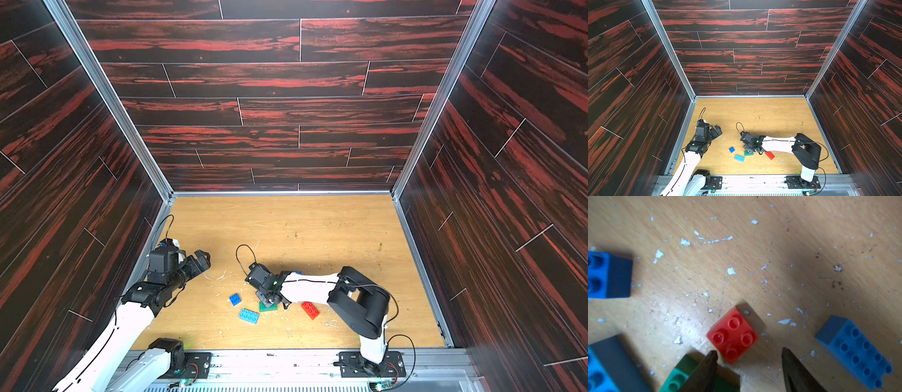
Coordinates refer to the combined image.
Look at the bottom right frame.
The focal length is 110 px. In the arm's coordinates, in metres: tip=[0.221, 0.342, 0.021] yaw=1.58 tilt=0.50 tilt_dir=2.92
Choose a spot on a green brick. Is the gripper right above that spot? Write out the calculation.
Green brick: pixel (678, 376)
Spot straight below the gripper: (745, 347)
Error right in the picture ≈ -0.055 m
Error up in the picture ≈ -0.010 m
Picture right, in the arm's axes = (cos(yaw), sin(yaw)) = (cos(1.58), sin(1.58)) = (-0.009, 1.000)
Picture up, in the arm's axes = (-sin(yaw), cos(yaw)) = (-1.000, -0.009)
Move = error right × picture right + error up × picture up = -0.055 × (-0.009, 1.000) + (-0.010) × (-1.000, -0.009) = (0.010, -0.055) m
Target = tip + move = (0.221, 0.342) + (0.010, -0.055) = (0.231, 0.287) m
Length of the move = √(0.010² + (-0.055)²) = 0.056 m
Lined up (within 0.02 m)? 0.056 ≥ 0.02, so no
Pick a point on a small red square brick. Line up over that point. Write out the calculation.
Small red square brick: pixel (732, 334)
Spot straight below the gripper: (745, 347)
Error right in the picture ≈ -0.014 m
Error up in the picture ≈ 0.018 m
Picture right, in the arm's axes = (cos(yaw), sin(yaw)) = (cos(1.58), sin(1.58)) = (-0.009, 1.000)
Picture up, in the arm's axes = (-sin(yaw), cos(yaw)) = (-1.000, -0.009)
Move = error right × picture right + error up × picture up = -0.014 × (-0.009, 1.000) + 0.018 × (-1.000, -0.009) = (-0.018, -0.014) m
Target = tip + move = (0.221, 0.342) + (-0.018, -0.014) = (0.203, 0.328) m
Length of the move = √((-0.018)² + (-0.014)²) = 0.023 m
Already lined up (within 0.02 m)? 0.023 ≥ 0.02, so no
